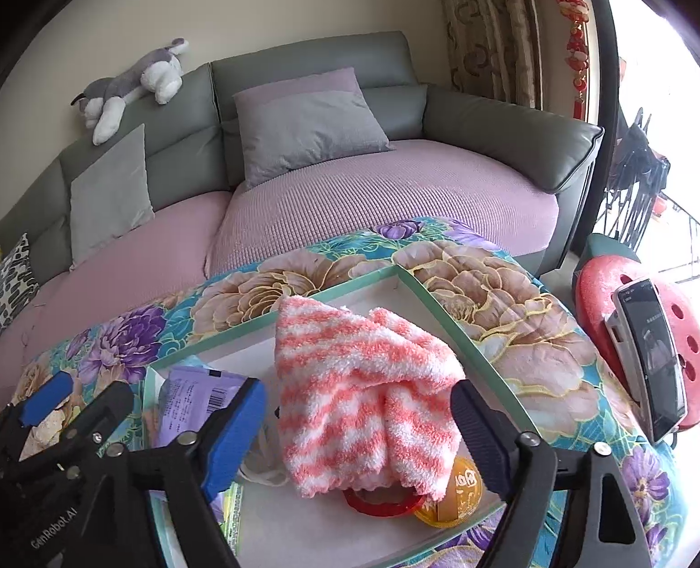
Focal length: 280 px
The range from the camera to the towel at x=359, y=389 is 15cm.
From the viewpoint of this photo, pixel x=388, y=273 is 28cm away.
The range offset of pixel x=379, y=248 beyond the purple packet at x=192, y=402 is 22cm.
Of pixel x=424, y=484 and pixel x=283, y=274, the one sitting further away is pixel x=283, y=274.
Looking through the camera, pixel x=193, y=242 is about 54cm away.
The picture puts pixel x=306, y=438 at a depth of 14cm.
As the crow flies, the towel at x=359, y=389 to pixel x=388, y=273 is 15cm.
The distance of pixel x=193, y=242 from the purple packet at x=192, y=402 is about 49cm.
